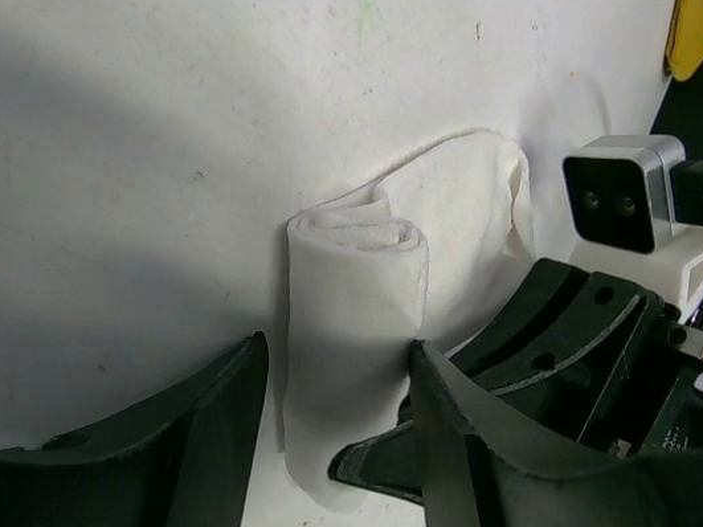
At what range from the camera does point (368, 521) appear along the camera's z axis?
25.6cm

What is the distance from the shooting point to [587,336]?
178 millimetres

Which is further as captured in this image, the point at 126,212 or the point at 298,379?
the point at 298,379

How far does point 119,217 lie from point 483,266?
15.8 centimetres

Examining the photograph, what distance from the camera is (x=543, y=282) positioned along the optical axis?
20.9cm

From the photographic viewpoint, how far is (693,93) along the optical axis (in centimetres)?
43.4

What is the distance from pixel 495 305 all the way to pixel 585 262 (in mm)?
45

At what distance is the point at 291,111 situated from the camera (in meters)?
0.135

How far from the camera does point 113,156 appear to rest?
4.08 inches

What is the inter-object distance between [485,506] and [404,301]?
0.285 feet

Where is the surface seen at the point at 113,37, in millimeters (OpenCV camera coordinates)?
(-44, -42, 97)

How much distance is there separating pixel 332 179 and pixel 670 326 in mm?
129

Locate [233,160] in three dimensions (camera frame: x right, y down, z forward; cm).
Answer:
(-2.8, -2.5, 12.6)

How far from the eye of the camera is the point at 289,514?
0.196 m

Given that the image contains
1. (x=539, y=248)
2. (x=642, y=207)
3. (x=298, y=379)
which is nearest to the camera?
(x=298, y=379)

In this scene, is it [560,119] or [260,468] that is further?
[560,119]

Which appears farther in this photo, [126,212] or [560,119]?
[560,119]

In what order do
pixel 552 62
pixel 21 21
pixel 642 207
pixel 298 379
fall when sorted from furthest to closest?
pixel 552 62
pixel 642 207
pixel 298 379
pixel 21 21

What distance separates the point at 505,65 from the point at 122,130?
0.163 m

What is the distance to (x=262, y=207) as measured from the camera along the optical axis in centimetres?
13.8

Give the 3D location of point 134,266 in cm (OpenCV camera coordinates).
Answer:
(-4.8, 0.1, 11.4)

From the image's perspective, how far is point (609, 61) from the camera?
30.9 cm
